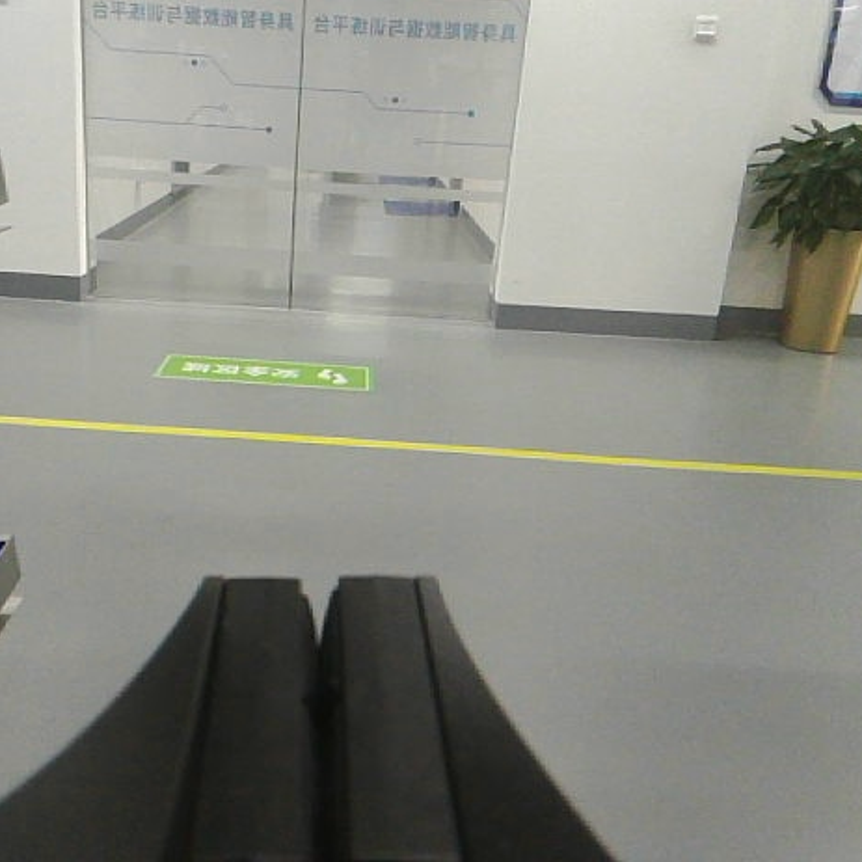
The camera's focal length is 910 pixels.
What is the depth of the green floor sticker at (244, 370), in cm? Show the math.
Actual span ≈ 75.4 cm
Endpoints: (163, 365), (371, 379)
Span in the image = √((371 - 163)² + (379 - 365)²) = 208 px
Depth = focal length · actual span / span in the image = 910 · 75.4 / 208 = 329.9 cm
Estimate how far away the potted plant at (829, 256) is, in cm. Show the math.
Actual span ≈ 91.3 cm
Endpoints: (824, 350), (838, 129)
Span in the image = √((838 - 824)² + (350 - 129)²) = 221 px
Depth = focal length · actual span / span in the image = 910 · 91.3 / 221 = 375.9 cm
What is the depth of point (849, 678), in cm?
171.3
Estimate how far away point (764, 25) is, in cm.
366.9
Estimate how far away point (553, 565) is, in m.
2.067
